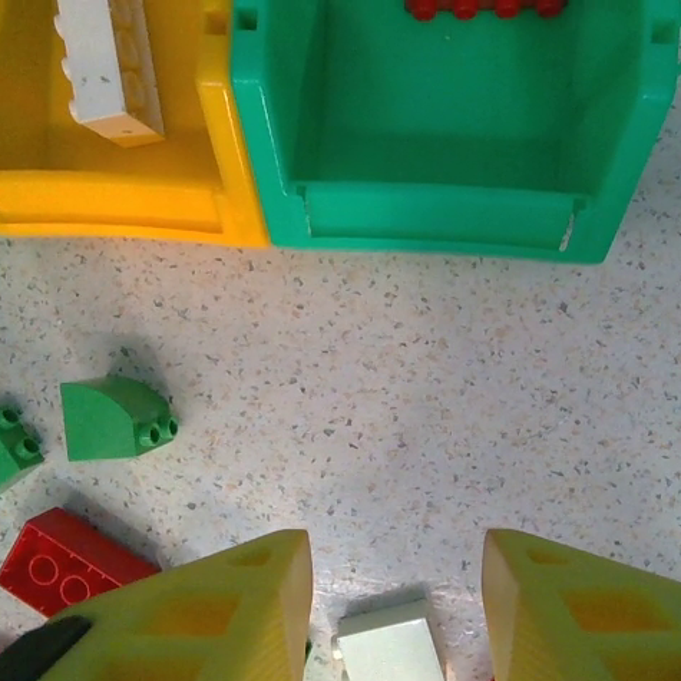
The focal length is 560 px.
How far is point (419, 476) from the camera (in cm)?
23.8
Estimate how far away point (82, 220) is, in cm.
21.0
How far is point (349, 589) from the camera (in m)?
0.243
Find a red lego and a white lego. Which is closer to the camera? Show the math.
Red lego: pixel (62, 562), depth ≈ 23.3 cm
White lego: pixel (106, 65), depth ≈ 20.5 cm
Depths: 20.5 < 23.3
Closer to the camera: white lego
